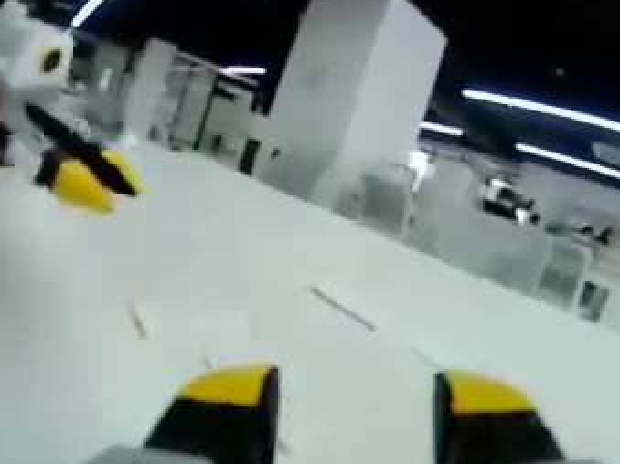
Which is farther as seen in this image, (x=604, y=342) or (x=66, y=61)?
(x=604, y=342)

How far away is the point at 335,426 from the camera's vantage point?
0.802 ft

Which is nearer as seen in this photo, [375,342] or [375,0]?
[375,342]

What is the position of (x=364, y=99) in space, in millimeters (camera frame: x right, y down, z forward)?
(391, -960, 2655)

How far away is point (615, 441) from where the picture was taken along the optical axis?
0.242m

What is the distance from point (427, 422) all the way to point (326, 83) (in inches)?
112.95

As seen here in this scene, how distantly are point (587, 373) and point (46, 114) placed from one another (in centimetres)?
67.4

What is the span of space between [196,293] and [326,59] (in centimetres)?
286.3

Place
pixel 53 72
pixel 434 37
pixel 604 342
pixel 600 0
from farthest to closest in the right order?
pixel 434 37, pixel 600 0, pixel 604 342, pixel 53 72

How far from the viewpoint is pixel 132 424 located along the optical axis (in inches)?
7.24

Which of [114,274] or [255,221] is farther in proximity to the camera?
[255,221]

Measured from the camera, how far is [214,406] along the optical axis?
0.087 meters

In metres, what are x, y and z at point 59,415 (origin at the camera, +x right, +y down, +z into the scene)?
(-0.138, 0.103, 0.160)

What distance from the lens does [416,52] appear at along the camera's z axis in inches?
111.37

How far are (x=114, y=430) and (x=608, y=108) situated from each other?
4.685 meters

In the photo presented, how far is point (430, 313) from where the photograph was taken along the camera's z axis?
0.528 metres

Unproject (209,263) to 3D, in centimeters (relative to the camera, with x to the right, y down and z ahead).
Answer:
(-12.9, 4.2, 48.2)

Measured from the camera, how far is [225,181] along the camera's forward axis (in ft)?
4.031

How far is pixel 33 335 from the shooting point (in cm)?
21.2

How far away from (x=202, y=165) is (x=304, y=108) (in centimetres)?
169.4

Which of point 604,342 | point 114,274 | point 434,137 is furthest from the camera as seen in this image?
point 434,137

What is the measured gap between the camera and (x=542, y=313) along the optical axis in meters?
0.674

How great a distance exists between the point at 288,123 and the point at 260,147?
349 mm
